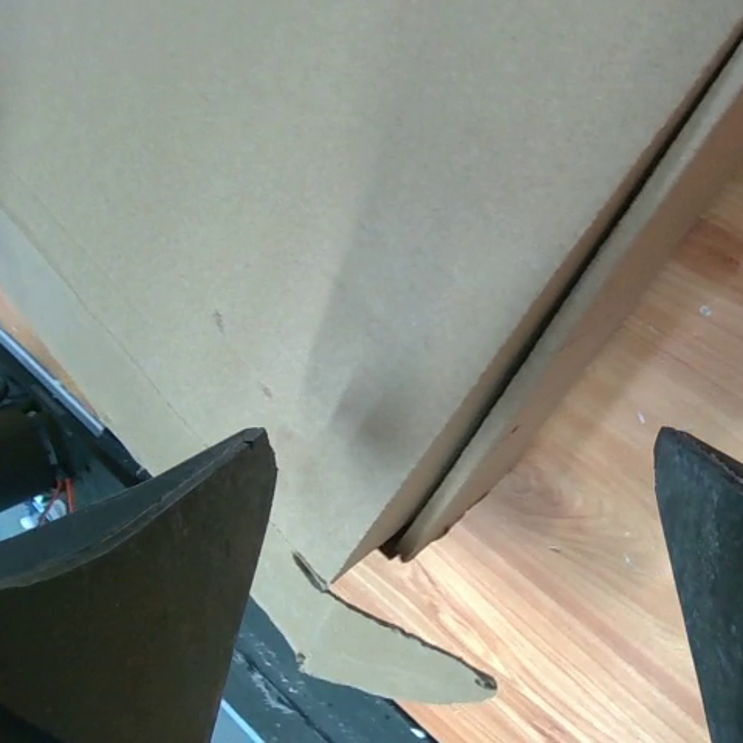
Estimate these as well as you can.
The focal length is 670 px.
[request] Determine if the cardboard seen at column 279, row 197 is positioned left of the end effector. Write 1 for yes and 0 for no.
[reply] 1
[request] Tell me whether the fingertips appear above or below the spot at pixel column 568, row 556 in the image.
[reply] Above.
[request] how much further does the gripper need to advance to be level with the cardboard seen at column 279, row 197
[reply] ~53 mm.
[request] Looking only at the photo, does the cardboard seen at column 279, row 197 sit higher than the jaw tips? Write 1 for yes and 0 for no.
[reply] 1.
